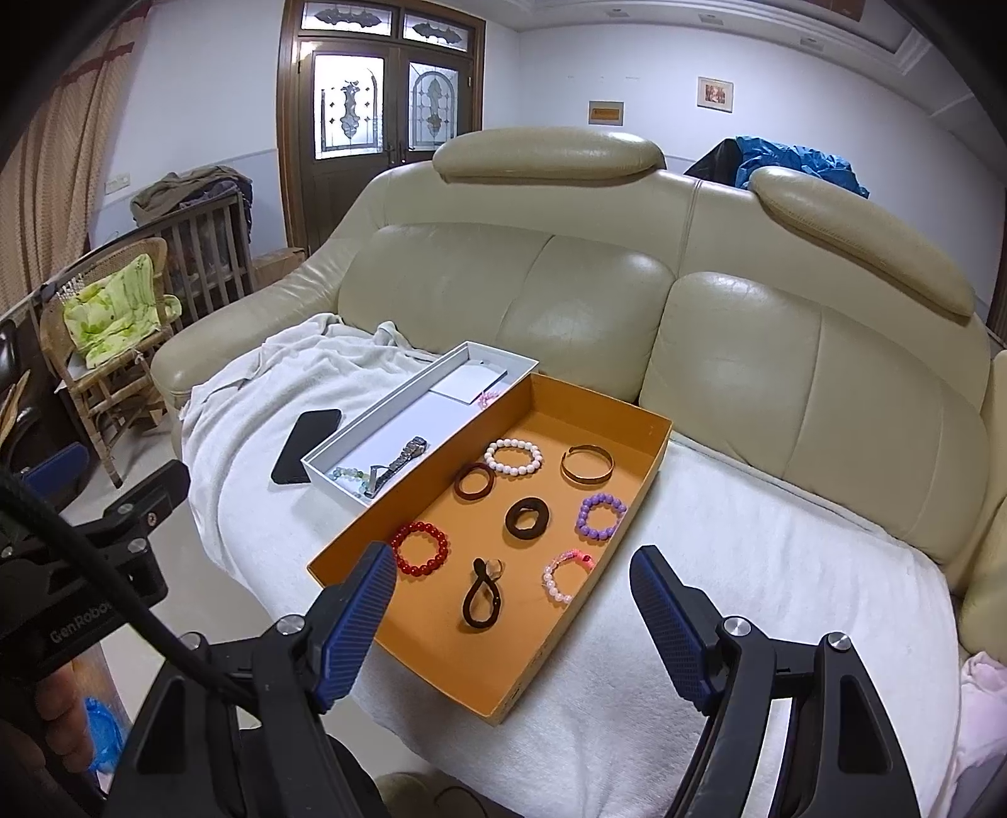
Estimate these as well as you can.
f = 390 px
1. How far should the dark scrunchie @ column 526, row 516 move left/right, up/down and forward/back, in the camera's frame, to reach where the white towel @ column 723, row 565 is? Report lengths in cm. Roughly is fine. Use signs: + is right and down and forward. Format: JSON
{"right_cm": 20, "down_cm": 5, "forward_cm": -5}
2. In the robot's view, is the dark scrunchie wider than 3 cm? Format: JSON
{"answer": true}
